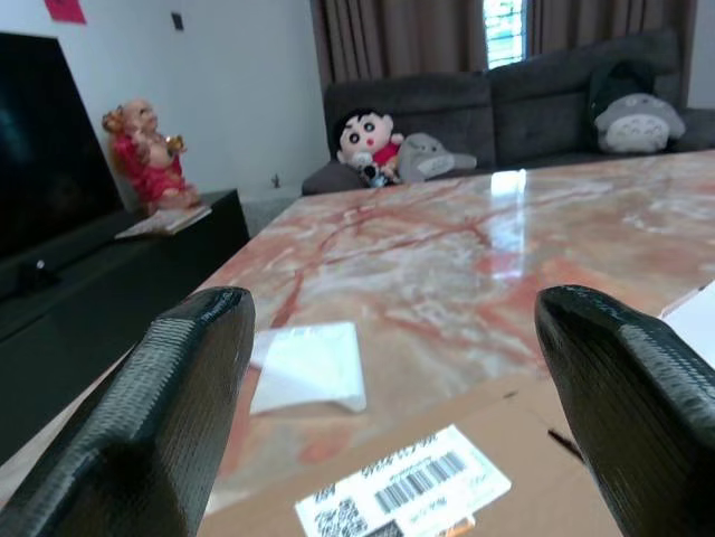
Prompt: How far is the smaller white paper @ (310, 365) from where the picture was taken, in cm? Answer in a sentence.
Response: From the lens, the smaller white paper @ (310, 365) is about 37.4 centimeters away.

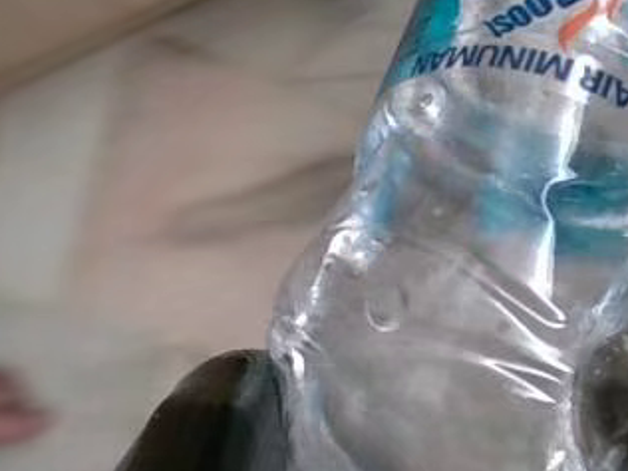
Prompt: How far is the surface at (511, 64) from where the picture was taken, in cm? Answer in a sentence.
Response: From the lens, the surface at (511, 64) is about 9.7 centimeters away.

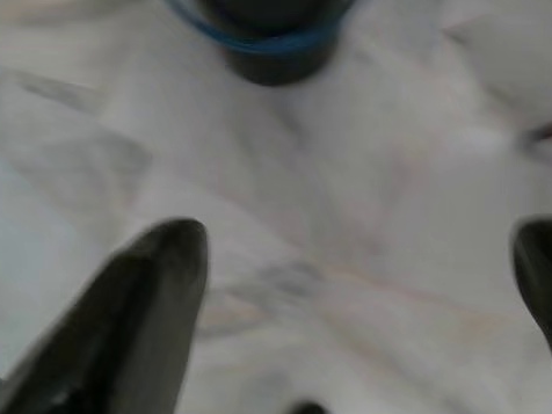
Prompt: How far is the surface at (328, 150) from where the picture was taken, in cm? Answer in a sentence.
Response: From the lens, the surface at (328, 150) is about 80.3 centimeters away.

